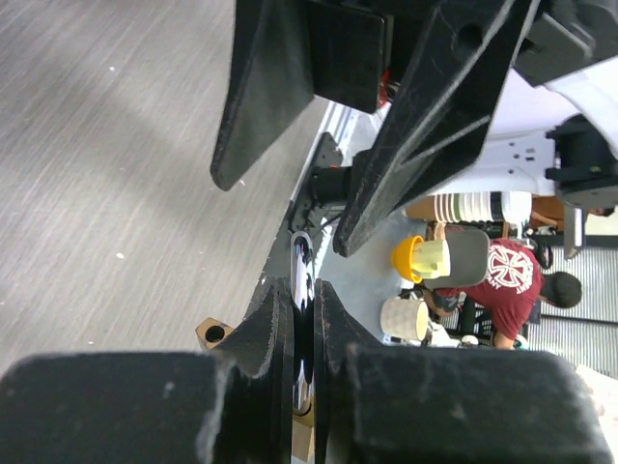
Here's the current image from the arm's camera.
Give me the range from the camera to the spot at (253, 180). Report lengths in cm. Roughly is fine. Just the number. 51
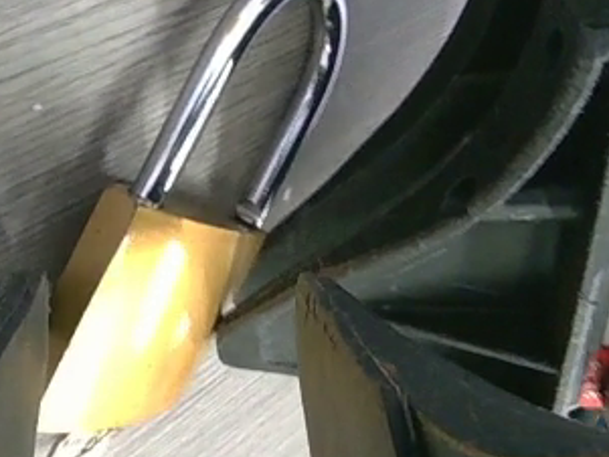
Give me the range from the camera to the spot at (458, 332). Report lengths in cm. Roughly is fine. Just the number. 17
